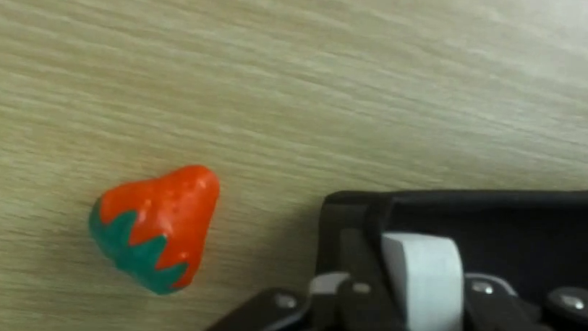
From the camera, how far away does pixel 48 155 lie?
8.18 inches

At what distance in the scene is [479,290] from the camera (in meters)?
0.12

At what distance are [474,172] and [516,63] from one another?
2.02 inches

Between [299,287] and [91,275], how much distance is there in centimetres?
8.8

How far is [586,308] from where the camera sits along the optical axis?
0.376 feet

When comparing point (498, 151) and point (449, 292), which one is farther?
point (498, 151)

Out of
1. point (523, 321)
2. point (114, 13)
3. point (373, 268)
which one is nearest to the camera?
point (523, 321)

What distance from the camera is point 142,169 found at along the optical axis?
8.48 inches

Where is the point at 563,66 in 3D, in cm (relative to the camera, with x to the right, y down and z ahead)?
(12.2, -4.4, 24.3)

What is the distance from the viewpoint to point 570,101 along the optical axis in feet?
0.81

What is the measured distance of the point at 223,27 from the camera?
0.21 metres

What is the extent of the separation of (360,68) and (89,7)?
0.11 metres

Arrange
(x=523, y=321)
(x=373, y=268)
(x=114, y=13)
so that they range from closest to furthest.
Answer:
(x=523, y=321) < (x=373, y=268) < (x=114, y=13)

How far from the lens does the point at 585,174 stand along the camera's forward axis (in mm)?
251

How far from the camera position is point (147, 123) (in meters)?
0.21

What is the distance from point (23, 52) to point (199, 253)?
100mm

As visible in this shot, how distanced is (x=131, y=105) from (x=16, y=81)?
42mm

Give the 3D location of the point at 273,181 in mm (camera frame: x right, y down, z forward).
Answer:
(-9, 7, 225)

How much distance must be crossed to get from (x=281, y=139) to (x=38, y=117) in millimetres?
94

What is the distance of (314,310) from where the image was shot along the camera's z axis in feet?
0.41

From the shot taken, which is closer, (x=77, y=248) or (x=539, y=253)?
(x=77, y=248)

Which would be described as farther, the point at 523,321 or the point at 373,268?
the point at 373,268

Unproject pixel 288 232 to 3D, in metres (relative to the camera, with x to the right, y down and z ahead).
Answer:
(-0.002, 0.029, 0.229)
